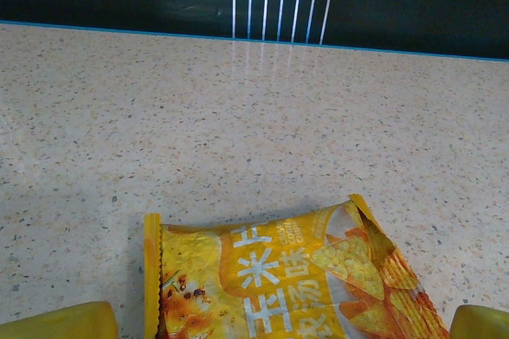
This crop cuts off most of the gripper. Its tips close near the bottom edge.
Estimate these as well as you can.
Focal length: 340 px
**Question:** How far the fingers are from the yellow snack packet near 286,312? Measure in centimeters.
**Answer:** 3.3 cm

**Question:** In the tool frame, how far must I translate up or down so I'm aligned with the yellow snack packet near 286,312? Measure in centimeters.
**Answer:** 2.1 cm down

